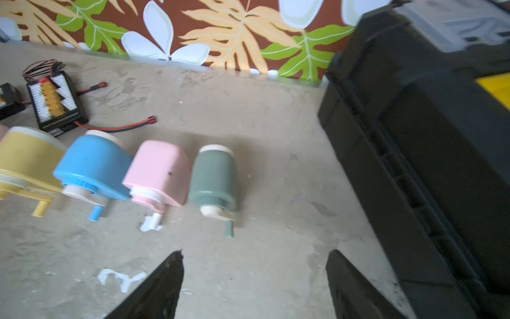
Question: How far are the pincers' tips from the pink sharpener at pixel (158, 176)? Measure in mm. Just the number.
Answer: 168

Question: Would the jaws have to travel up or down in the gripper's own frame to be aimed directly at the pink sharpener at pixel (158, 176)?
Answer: down

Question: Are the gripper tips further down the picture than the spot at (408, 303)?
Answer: no

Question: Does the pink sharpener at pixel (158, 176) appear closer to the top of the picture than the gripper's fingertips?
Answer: yes

